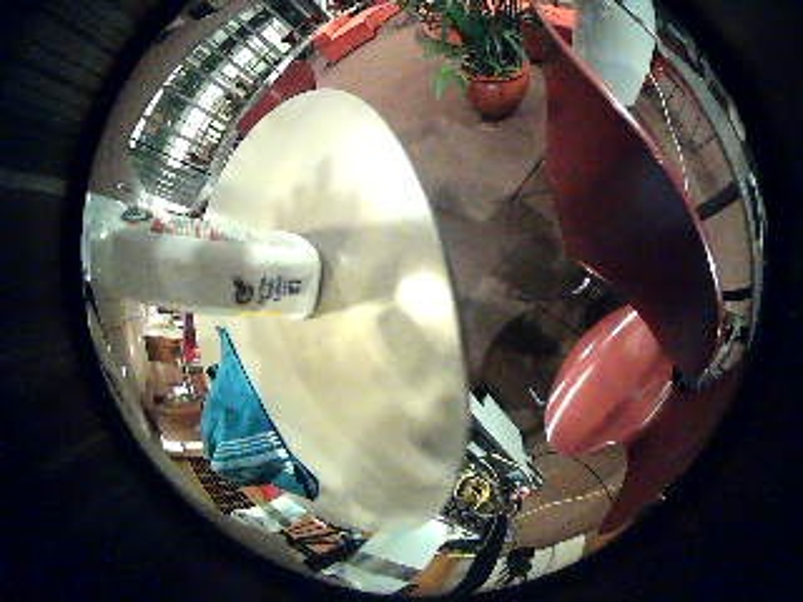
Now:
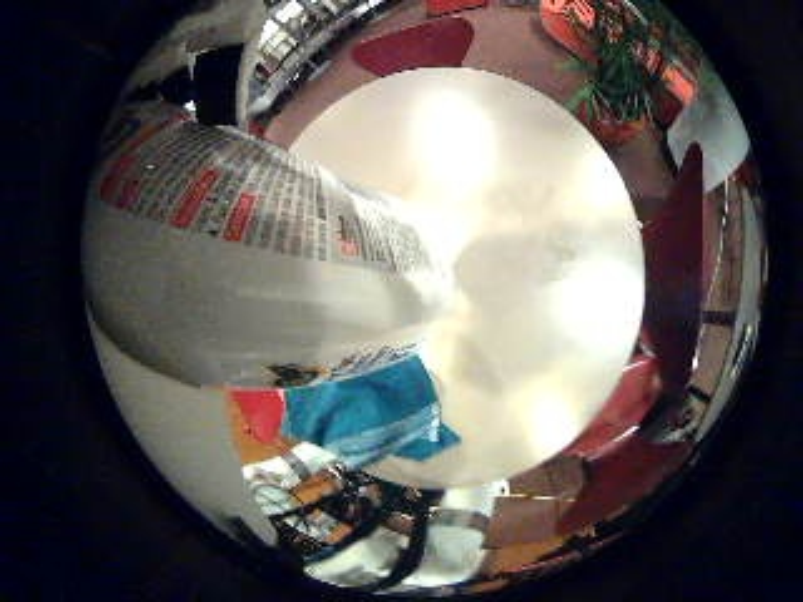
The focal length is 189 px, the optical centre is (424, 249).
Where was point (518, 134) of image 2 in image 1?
[281, 140]
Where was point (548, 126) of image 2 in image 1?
[303, 114]
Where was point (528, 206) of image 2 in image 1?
[273, 200]
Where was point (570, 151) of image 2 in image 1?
[313, 120]
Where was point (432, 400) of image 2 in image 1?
[265, 428]
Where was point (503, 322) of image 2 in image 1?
[268, 332]
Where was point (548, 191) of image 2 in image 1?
[287, 174]
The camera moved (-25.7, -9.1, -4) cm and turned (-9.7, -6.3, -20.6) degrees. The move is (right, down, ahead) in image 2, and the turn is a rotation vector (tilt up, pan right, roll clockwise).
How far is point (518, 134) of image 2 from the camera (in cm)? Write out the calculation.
Match in image 1: (281, 140)
Lens distortion: too large to triangulate
Depth: about 23.8 cm
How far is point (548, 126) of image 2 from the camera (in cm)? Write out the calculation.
Match in image 1: (303, 114)
Lens distortion: too large to triangulate
Depth: about 22.0 cm
